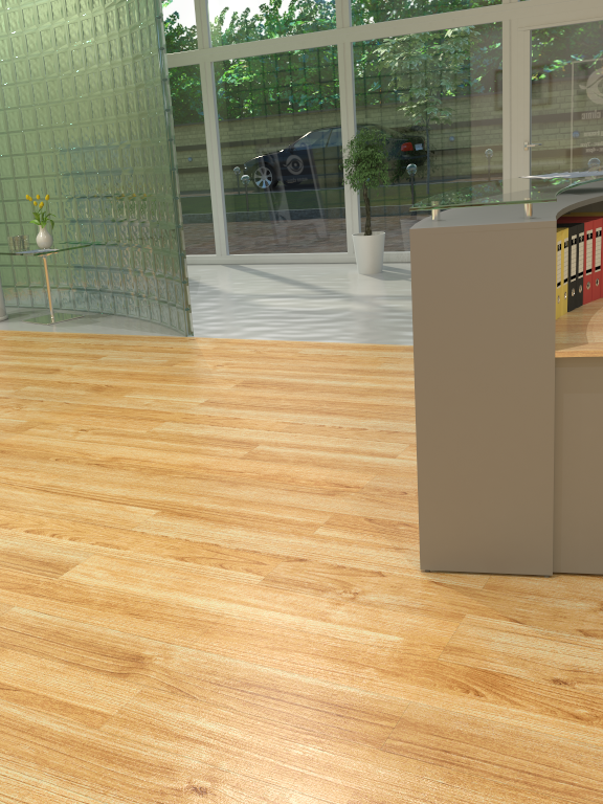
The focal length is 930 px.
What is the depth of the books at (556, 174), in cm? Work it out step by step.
Opposite edges: (531, 177), (581, 176)
Actual size ≈ 18.1 cm
Size in pixels = sqrt((581 - 531)^2 + (177 - 176)^2) = 50 px
Distance = focal length * actual size / size in pixels = 930 * 18.1 / 50 = 336.7 cm
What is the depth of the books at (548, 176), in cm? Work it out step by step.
Opposite edges: (520, 177), (579, 175)
Actual size ≈ 21.7 cm
Size in pixels = sqrt((579 - 520)^2 + (177 - 175)^2) = 59 px
Distance = focal length * actual size / size in pixels = 930 * 21.7 / 59 = 342.1 cm
